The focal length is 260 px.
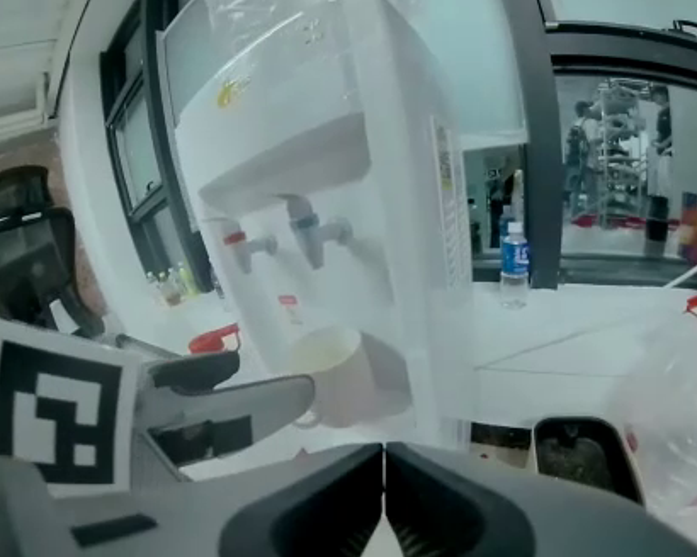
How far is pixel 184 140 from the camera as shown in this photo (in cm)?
28.1

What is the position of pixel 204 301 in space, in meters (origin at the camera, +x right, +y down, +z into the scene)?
(-0.768, 0.104, 1.298)

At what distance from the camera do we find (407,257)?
0.646 ft

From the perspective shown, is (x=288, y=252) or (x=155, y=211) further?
(x=155, y=211)

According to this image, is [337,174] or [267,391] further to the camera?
[337,174]

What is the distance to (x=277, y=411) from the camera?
0.471 feet

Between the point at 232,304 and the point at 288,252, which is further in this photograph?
the point at 232,304

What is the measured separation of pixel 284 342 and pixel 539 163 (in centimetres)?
70.9

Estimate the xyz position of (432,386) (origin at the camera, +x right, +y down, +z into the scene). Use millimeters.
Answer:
(82, 105, 227)

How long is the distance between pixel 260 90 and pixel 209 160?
0.11 meters

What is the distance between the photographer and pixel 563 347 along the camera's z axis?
1.321ft

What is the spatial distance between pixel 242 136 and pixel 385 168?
147 mm

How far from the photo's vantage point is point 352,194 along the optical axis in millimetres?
225

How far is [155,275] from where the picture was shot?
1.55 meters

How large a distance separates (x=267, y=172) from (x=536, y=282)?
0.70 meters

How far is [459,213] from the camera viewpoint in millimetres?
318

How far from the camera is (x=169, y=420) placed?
0.332ft
